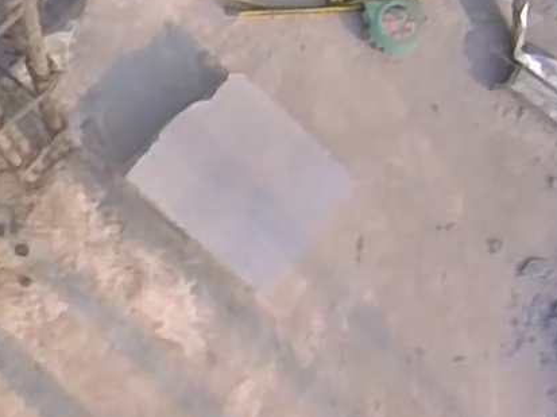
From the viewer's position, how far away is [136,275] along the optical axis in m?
1.064

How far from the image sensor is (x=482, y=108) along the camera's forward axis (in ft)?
3.831

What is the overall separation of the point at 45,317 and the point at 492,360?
2.037ft

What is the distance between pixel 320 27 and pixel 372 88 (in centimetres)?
11.5

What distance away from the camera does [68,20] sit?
1.043 metres

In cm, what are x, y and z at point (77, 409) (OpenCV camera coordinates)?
(-25.7, 25.7, 104.7)

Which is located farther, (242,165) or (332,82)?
(332,82)

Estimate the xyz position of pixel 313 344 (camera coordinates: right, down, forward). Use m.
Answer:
(0.048, 0.186, 1.118)

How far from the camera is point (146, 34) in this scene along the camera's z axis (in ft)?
3.465

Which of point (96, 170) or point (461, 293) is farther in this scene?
point (461, 293)

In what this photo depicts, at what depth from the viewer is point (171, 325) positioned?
106.8cm

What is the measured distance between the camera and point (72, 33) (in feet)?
3.411

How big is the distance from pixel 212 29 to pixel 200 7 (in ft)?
0.107

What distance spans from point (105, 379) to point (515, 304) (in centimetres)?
58.4

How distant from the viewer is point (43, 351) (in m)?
1.037

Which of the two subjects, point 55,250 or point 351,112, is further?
point 351,112

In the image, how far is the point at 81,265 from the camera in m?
1.045

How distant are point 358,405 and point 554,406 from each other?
11.84 inches

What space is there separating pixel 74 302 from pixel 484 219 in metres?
0.584

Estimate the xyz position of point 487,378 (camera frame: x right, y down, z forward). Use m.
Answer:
(0.298, 0.242, 1.171)

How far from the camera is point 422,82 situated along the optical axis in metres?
1.152
